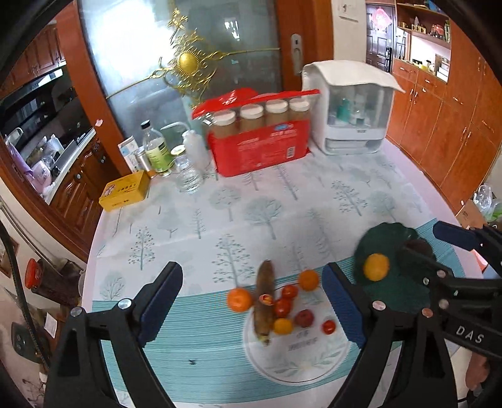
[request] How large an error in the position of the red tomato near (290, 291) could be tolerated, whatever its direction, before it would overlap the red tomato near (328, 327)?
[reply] 7.4cm.
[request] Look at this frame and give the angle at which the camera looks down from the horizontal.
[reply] 49°.
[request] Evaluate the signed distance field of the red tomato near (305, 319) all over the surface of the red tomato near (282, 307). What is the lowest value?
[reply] 1.4cm.
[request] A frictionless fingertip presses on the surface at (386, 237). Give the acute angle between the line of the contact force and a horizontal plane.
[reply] 68°.
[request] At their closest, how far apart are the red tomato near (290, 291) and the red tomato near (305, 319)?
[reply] 3.0cm.
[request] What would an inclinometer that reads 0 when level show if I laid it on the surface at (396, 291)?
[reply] 0°.
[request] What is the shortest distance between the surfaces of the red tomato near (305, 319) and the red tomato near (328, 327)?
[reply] 1.9cm.
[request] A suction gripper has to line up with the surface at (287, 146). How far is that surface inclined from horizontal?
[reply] 83°.
